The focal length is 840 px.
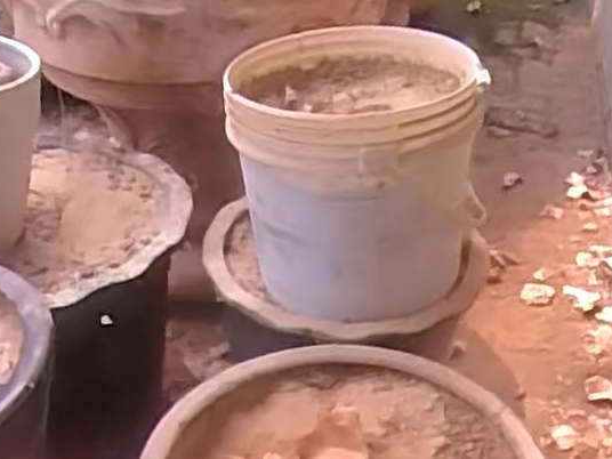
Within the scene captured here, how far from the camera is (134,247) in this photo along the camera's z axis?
0.90 meters

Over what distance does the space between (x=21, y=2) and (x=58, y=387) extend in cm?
54.4

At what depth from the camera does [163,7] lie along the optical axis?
39.58 inches

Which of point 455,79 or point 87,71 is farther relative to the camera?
point 87,71

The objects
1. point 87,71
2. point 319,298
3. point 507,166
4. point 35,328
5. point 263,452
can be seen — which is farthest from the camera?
point 507,166

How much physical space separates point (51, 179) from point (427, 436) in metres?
0.58

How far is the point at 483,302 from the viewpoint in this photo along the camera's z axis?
1.45 m

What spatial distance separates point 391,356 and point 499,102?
4.873 feet

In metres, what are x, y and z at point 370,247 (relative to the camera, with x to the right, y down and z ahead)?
(0.061, 0.017, 0.796)

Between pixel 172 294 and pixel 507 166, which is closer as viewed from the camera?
pixel 172 294

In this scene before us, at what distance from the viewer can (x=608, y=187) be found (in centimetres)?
179.3

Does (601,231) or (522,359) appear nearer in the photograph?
(522,359)

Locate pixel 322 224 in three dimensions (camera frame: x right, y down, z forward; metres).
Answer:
(0.016, -0.005, 0.798)

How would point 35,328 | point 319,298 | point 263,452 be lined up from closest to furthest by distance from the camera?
1. point 35,328
2. point 263,452
3. point 319,298

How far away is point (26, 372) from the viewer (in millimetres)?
594

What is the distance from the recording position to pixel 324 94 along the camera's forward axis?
928 millimetres

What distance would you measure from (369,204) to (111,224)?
1.097 ft

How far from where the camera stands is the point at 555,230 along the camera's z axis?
5.482 ft

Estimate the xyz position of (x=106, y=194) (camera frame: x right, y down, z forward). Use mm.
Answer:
(-241, -42, 1016)

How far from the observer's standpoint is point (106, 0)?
101.0cm

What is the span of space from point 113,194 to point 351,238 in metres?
0.35

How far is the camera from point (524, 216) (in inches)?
67.02

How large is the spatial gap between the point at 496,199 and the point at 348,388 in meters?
1.03
